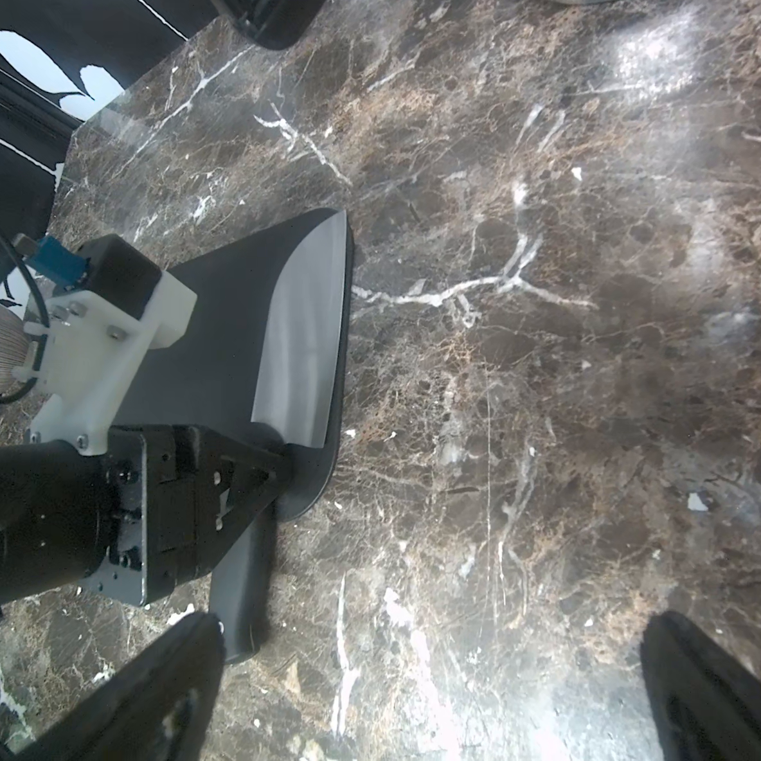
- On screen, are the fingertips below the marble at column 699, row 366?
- Yes.
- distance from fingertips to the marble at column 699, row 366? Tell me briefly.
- Approximately 14.6 centimeters.
